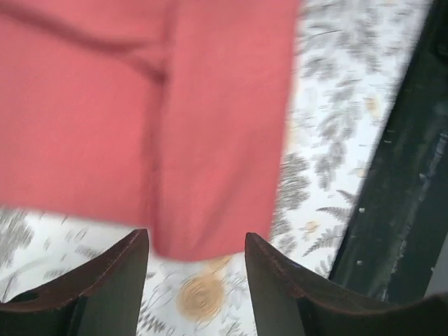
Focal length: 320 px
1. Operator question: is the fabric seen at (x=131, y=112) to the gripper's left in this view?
Yep
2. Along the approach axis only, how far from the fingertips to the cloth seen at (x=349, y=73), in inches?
7.5 inches
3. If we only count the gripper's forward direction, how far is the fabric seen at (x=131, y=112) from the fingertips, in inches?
4.4 inches
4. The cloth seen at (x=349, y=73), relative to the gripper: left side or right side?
Right
